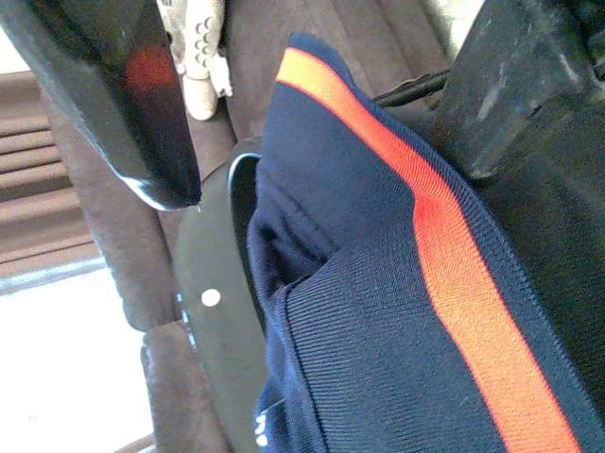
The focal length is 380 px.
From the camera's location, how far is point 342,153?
0.367 ft

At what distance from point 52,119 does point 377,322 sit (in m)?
1.138

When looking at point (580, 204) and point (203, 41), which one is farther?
point (203, 41)

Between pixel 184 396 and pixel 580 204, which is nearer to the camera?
pixel 580 204

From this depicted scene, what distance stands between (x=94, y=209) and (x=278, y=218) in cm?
96.4

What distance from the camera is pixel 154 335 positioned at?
930 mm

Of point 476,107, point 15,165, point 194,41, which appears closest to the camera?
point 476,107

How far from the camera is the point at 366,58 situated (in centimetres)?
52.2

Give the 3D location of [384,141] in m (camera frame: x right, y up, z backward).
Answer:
(0.020, 0.023, -0.095)

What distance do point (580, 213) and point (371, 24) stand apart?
50.6 cm

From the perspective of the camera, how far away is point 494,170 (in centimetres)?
7.8

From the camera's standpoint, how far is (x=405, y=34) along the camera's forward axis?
51.0 cm

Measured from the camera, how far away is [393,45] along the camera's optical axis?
0.519 meters

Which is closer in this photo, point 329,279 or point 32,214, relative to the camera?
point 329,279

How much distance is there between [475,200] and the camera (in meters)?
0.076

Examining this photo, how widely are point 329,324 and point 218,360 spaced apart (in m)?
0.346

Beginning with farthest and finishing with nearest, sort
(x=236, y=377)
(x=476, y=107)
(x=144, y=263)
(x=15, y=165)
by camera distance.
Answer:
1. (x=15, y=165)
2. (x=144, y=263)
3. (x=236, y=377)
4. (x=476, y=107)

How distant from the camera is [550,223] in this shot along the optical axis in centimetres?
10.0

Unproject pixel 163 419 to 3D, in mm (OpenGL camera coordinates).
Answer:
(-330, -445, -886)

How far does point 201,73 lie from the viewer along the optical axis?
0.853 meters

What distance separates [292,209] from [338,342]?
54 millimetres

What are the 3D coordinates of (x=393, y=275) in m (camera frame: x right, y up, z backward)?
(0.023, -0.011, -0.094)

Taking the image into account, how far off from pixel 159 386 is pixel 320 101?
94.9 cm
